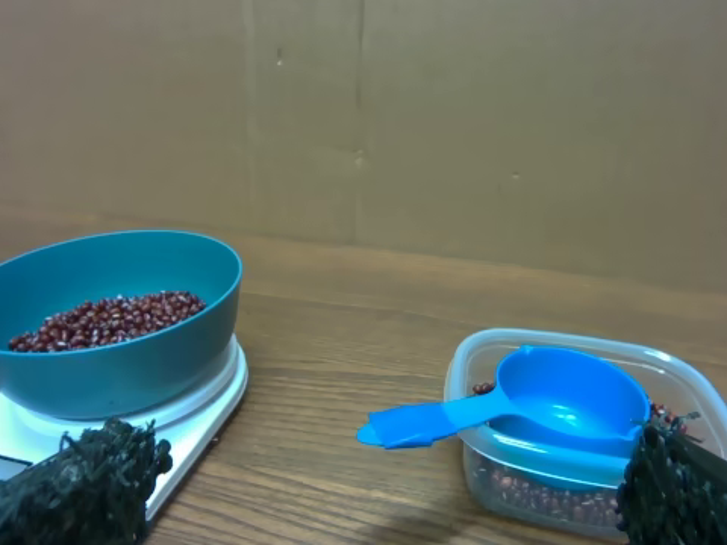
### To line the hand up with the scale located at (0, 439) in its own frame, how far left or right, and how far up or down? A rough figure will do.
left: 0.24 metres, down: 0.15 metres

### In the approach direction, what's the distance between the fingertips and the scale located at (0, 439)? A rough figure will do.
0.15 metres

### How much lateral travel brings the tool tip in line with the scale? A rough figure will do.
left: 0.24 metres

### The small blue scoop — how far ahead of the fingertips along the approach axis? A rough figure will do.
0.18 metres

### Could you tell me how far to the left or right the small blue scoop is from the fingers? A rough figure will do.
right: 0.12 metres

